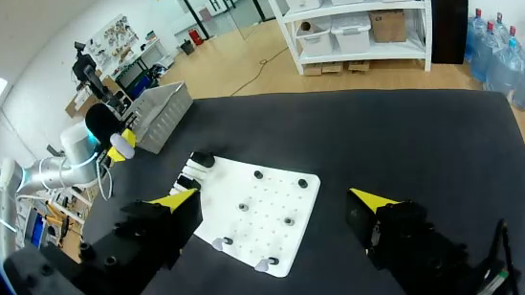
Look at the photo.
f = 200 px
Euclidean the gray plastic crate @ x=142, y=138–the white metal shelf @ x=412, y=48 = 176.8 cm.
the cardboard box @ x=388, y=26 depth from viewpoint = 130.8 cm.
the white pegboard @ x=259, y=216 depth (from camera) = 27.8 cm.
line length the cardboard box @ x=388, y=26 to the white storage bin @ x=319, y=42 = 59.2 cm.
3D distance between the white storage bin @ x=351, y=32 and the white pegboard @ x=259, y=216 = 144.6 cm.
